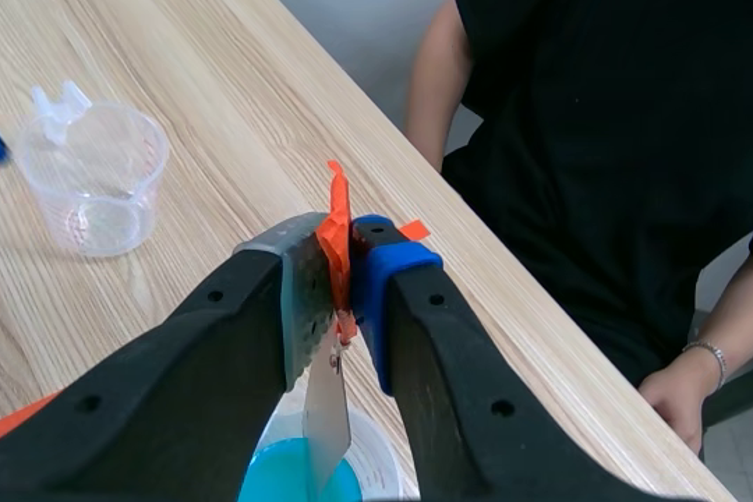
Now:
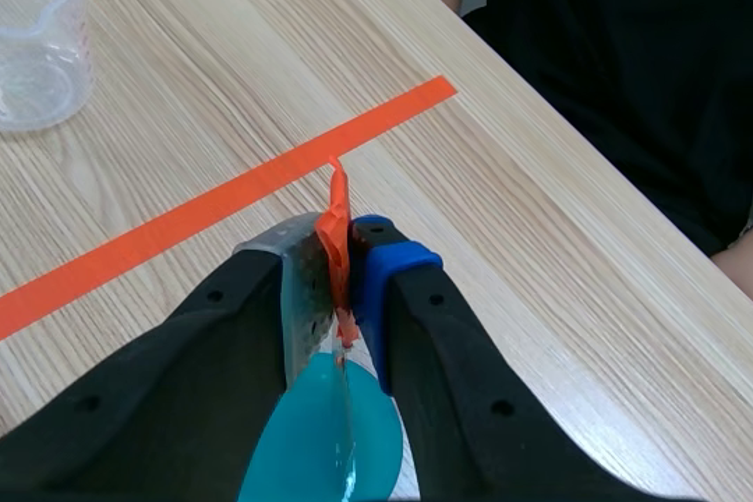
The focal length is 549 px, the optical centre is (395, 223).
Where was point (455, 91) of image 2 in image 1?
[428, 233]
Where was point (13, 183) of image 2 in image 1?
[91, 294]
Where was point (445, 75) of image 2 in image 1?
[421, 220]
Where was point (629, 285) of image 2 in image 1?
[556, 397]
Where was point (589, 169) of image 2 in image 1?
[531, 300]
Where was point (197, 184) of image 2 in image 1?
hidden
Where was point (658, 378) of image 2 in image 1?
hidden
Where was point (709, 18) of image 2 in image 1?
[638, 178]
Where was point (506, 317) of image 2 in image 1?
hidden
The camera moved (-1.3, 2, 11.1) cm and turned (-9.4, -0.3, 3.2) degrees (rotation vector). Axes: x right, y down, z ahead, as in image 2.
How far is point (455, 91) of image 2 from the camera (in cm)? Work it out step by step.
Match in image 1: (428, 233)
Lens distortion: small
Corrected for the turn = (428, 233) rotated by (9.4, 0.3, -3.2) degrees = (429, 140)
Disparity in y = 140 - 91 = 49 px
Pixels from centre = 140 - 223 = -83 px
Depth = (focal length · move down - pixels from centre · move ahead) / disparity = (549 · 2 - (-83) · 11.1) / 49 = (1098 - (-921.3)) / 49 = 2019.3 / 49 = 41.2 cm
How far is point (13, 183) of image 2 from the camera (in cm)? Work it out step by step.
Match in image 1: (91, 294)
Lens distortion: small
Corrected for the turn = (91, 294) rotated by (9.4, 0.3, -3.2) degrees = (100, 220)
Disparity in x = 100 - 13 = 87 px
Pixels from centre = 100 - 395 = -295 px
Depth = (focal length · move right - pixels from centre · move ahead) / disparity = (549 · (-1.3) - (-295) · 11.1) / 87 = (-713.7 - (-3274.5)) / 87 = 2560.8 / 87 = 29.4 cm
